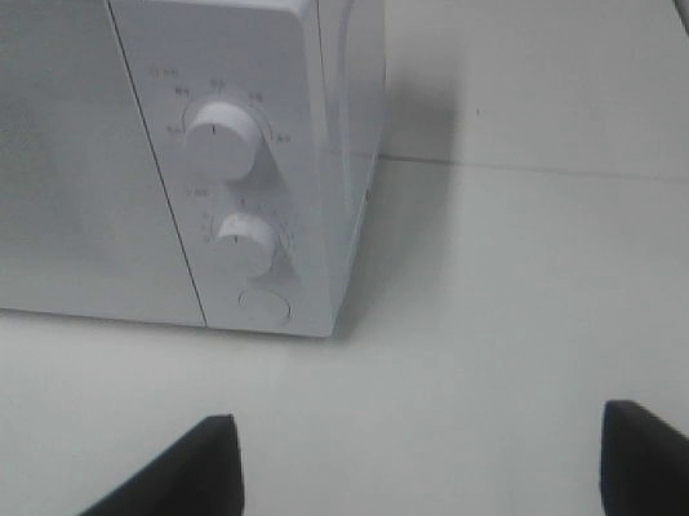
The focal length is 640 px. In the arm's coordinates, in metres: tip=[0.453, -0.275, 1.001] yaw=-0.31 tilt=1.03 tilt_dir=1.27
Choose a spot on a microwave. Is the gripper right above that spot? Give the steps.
Microwave: at (190, 139)
Going straight down, the gripper lands: below the picture
Error right in the picture ~ -0.112 m
Error up in the picture ~ 0.216 m
Picture right, in the arm's axes = (cos(yaw), sin(yaw)) = (cos(-0.31), sin(-0.31)) = (0.952, -0.305)
Picture up, in the arm's axes = (-sin(yaw), cos(yaw)) = (0.305, 0.952)
Move = error right * picture right + error up * picture up = -0.112 * (0.952, -0.305) + 0.216 * (0.305, 0.952) = (-0.041, 0.240) m
Goal = tip + move = (0.453, -0.275) + (-0.041, 0.240) = (0.412, -0.035) m
Distance to move = sqrt((-0.041)**2 + 0.240**2) = 0.243 m
Lined up (within 0.02 m)? 0.243 >= 0.02, so no
